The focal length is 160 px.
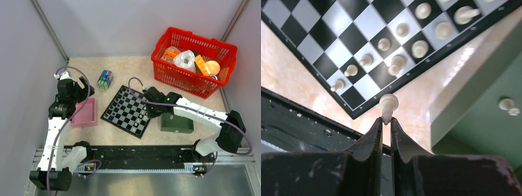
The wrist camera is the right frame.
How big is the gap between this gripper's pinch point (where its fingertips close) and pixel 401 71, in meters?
0.10

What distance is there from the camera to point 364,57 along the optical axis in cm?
21.7

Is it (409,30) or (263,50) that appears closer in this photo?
(409,30)

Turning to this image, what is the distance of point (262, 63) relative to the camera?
0.28 metres

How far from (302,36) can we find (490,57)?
0.26 meters

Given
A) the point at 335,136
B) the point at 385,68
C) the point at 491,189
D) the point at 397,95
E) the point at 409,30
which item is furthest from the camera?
the point at 335,136

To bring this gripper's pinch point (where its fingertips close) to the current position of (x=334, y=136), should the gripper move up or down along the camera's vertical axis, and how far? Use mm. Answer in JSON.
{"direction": "down", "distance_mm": 54}

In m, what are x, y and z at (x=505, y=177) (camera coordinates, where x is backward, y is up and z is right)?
(-0.031, -0.015, 0.023)

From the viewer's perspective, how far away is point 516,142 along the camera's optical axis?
25.2 centimetres

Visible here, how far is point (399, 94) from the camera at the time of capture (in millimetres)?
256

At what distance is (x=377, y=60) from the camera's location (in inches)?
8.74

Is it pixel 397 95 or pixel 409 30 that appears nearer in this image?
pixel 409 30

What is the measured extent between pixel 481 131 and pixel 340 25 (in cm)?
26.3

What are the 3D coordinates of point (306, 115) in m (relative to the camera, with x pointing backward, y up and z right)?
(-0.310, -0.032, -0.165)

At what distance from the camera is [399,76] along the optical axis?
226mm

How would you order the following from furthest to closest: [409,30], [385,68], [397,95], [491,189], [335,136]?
[335,136] > [397,95] > [385,68] > [409,30] > [491,189]

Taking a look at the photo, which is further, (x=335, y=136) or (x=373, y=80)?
(x=335, y=136)

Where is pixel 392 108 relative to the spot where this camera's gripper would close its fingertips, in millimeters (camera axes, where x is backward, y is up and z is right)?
(-16, 11, 5)

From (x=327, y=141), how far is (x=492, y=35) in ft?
1.09

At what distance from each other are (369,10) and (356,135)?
0.22 m

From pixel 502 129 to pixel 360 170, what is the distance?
0.28 meters

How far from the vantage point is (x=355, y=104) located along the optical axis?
0.853 ft

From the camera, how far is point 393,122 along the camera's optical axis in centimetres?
12.4

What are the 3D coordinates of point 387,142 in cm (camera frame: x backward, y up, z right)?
(-30.4, -8.1, -0.7)

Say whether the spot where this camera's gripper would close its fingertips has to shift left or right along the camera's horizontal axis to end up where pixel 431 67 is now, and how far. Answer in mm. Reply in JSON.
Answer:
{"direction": "right", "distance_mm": 57}

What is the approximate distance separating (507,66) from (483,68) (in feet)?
0.15

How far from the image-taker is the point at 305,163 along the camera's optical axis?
0.105ft
